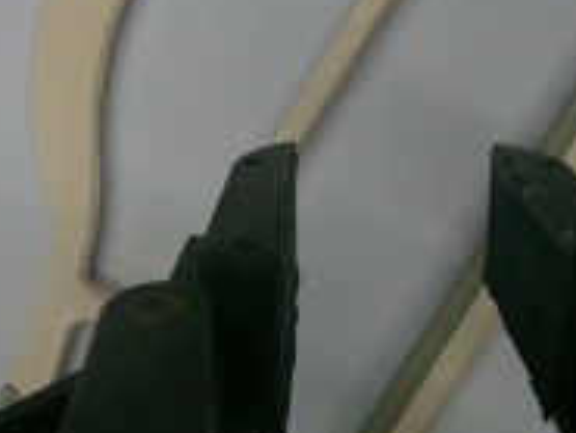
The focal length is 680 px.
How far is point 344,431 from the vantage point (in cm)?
16.1

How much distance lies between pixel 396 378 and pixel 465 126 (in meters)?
0.06

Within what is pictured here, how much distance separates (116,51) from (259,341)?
0.11 meters

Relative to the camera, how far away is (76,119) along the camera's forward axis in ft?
0.53

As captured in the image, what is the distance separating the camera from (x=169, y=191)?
160 mm

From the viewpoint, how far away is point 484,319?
0.512 ft

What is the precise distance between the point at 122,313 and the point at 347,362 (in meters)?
0.10

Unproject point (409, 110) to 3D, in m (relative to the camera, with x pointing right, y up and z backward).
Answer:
(0.028, 0.025, -0.154)

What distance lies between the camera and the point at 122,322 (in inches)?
2.63

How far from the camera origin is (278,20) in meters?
0.15

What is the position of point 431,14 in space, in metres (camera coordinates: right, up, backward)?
(0.033, 0.047, -0.152)

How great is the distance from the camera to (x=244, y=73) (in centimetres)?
15.6

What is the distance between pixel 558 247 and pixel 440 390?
0.09 m

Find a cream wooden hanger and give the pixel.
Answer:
[82,17]

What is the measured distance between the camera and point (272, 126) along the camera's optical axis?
15.7cm
